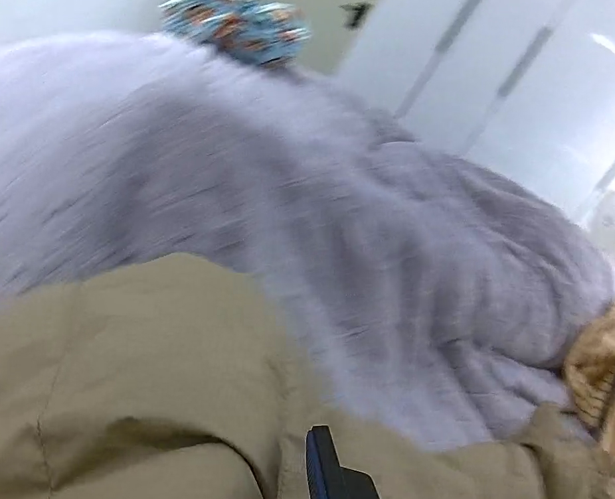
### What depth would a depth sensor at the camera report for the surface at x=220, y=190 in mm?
219 millimeters

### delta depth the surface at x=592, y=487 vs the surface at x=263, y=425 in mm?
224 millimeters

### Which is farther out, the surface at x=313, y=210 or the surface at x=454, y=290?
the surface at x=454, y=290

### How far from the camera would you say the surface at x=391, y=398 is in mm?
314 millimeters

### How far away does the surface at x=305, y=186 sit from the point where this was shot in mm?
276 millimeters

